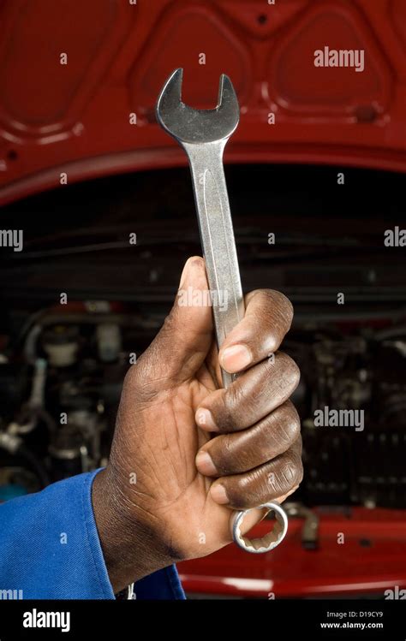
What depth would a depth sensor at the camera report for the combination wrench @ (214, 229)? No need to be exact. 48 centimetres
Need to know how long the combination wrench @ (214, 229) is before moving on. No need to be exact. 21 centimetres
